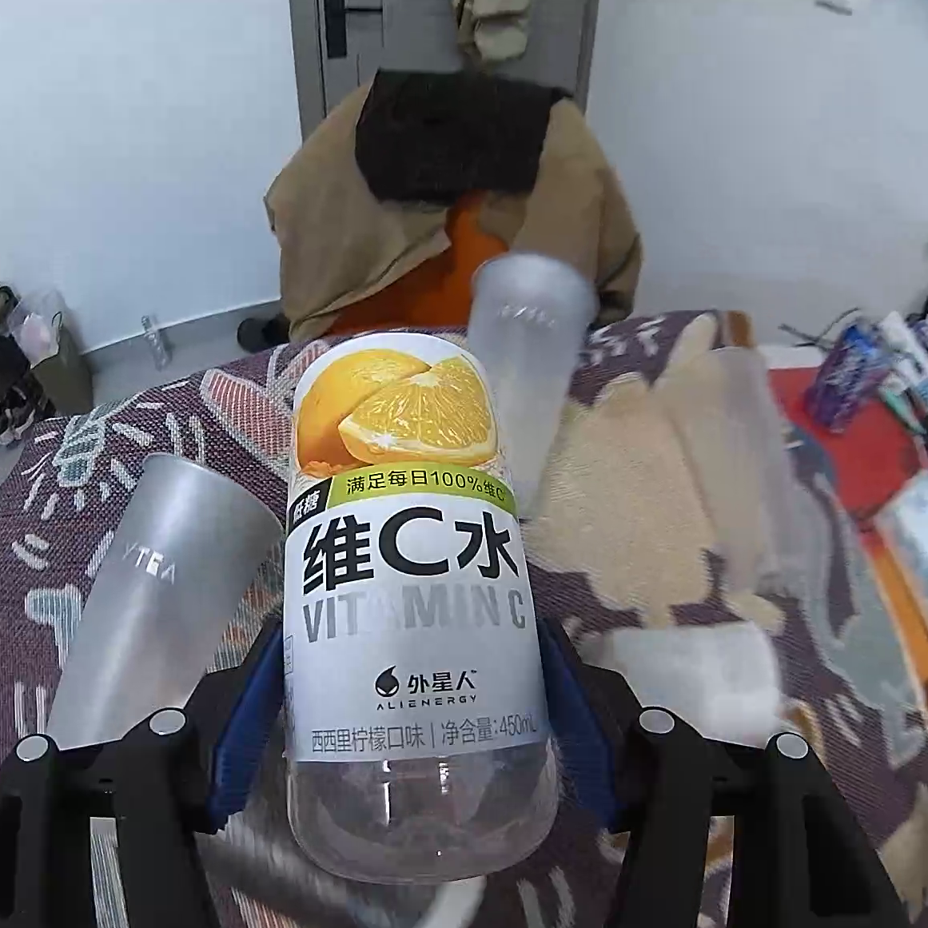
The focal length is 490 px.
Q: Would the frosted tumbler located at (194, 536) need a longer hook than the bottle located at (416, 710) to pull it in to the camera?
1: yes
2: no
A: 1
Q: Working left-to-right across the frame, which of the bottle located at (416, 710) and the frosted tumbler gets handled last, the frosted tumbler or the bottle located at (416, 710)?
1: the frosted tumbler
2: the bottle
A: 2
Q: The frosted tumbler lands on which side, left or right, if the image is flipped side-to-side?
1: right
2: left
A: 1
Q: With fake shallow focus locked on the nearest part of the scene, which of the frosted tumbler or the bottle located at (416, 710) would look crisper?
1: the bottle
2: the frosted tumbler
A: 1
